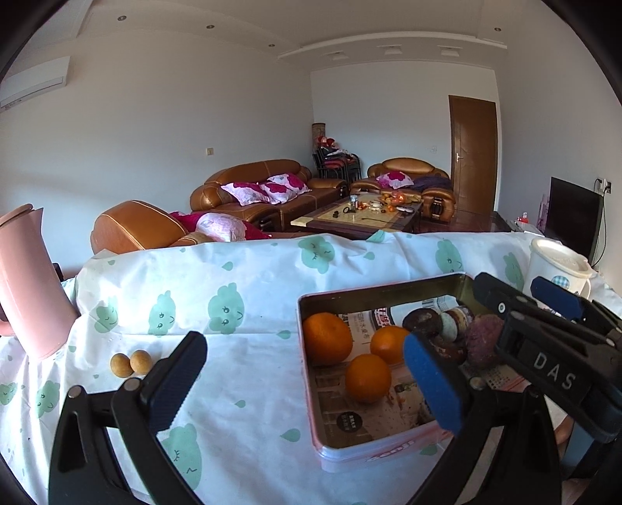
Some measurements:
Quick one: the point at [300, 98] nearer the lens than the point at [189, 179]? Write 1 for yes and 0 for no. 0
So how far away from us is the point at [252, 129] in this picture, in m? about 2.93 metres
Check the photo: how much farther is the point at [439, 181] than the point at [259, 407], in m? about 2.78 metres
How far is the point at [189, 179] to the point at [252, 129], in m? about 1.27 metres
